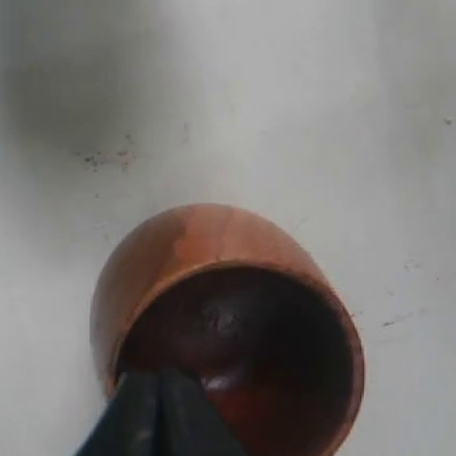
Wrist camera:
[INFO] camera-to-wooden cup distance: 22 cm
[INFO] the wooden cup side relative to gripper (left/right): Right
